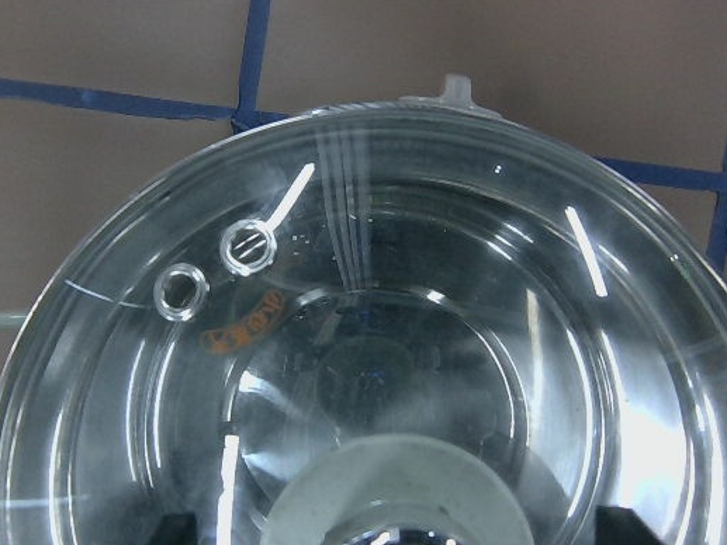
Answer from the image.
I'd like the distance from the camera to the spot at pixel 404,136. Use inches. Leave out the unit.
7.5
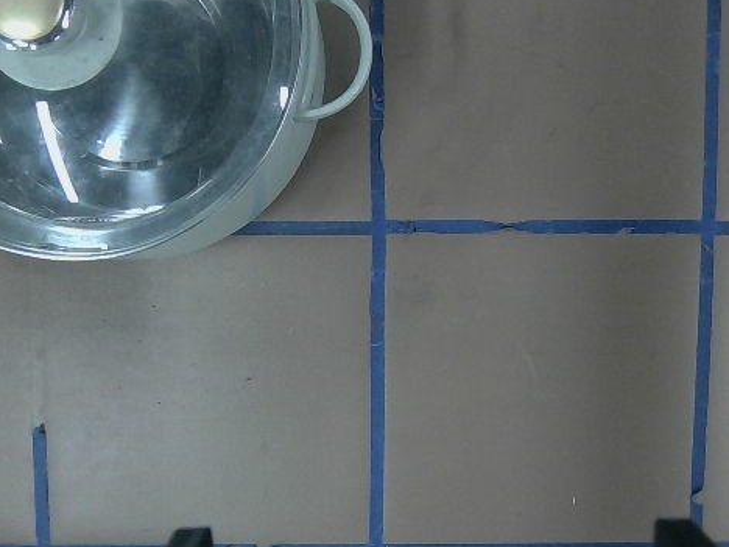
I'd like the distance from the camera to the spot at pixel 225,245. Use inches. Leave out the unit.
20.3
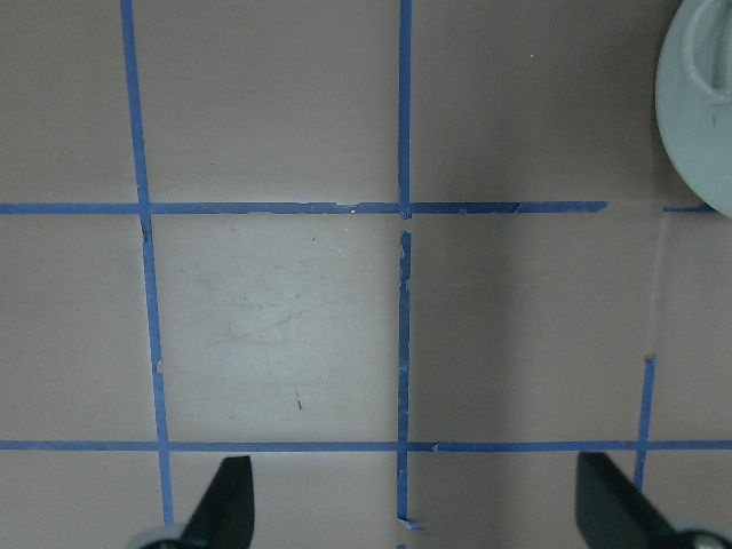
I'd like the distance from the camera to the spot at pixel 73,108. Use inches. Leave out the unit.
18.2
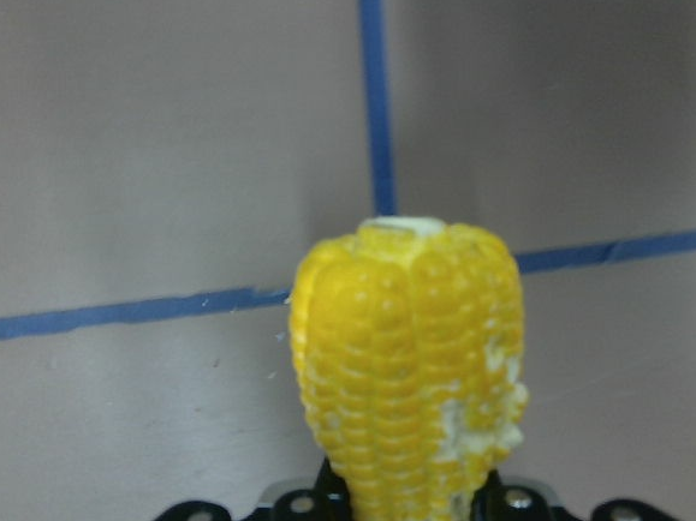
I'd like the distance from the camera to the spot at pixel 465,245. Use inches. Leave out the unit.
4.6
